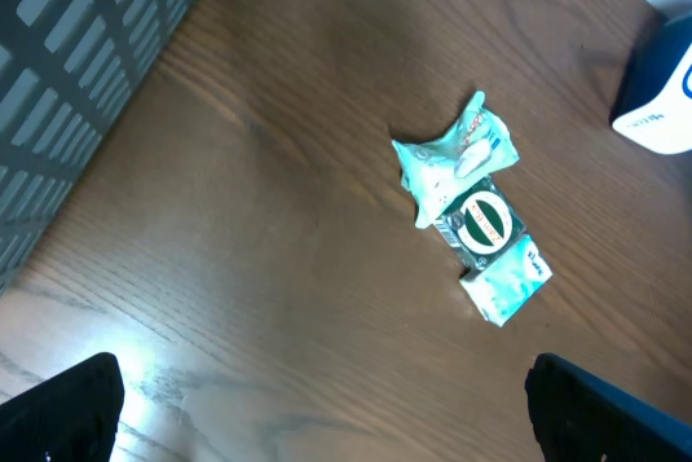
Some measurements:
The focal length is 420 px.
Moving straight along its axis, the tool tip reaches the level of the teal packet at x=445, y=163 after 10.6 inches.
With respect to the fingers, the teal packet at x=445, y=163 is located on the right.
